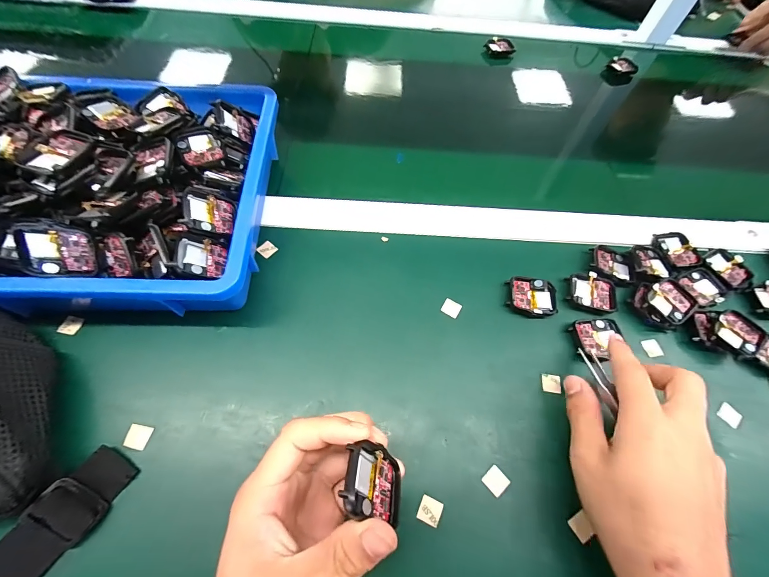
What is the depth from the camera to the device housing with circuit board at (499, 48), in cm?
54.6
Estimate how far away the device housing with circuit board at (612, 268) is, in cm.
33.4
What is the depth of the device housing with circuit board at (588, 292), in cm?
31.7
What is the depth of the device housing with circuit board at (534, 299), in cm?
31.2
